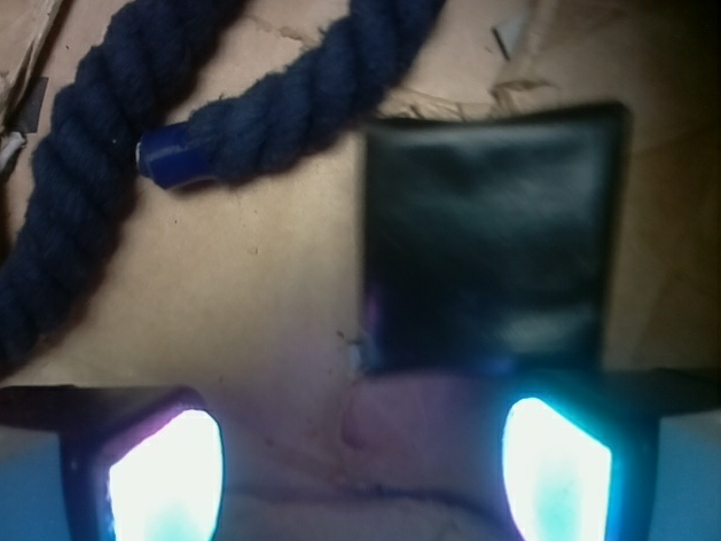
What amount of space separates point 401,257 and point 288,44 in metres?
0.056

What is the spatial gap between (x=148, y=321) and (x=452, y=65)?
3.79 inches

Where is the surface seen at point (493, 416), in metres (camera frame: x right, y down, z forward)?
(0.032, 0.036, 0.092)

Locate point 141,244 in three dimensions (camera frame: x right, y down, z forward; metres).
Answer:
(-0.054, -0.006, 0.090)

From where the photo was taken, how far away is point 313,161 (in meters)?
0.089

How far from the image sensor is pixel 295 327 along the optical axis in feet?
0.306

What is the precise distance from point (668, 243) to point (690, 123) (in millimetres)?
30

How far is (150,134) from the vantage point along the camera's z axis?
78 mm

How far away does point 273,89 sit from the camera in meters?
0.076

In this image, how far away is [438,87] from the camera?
88mm

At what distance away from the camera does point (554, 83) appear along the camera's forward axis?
8.5 cm

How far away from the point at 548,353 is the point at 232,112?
3.37 inches

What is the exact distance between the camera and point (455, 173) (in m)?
0.081

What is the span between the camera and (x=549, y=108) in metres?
0.084

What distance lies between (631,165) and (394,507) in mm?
102

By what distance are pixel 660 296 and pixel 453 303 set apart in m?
0.054

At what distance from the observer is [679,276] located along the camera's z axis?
0.090 metres

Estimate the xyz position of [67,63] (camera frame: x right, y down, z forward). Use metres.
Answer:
(-0.073, -0.052, 0.085)
